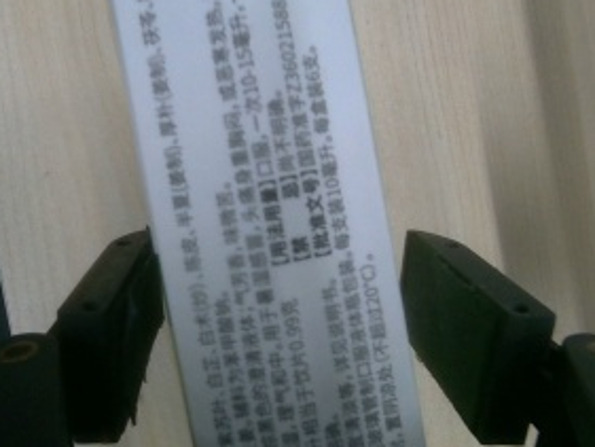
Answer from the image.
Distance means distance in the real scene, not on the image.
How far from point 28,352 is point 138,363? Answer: 0.022 meters
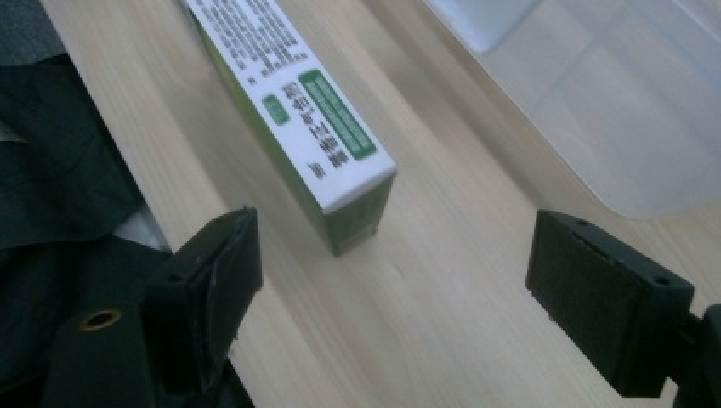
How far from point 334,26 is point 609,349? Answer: 0.232 meters
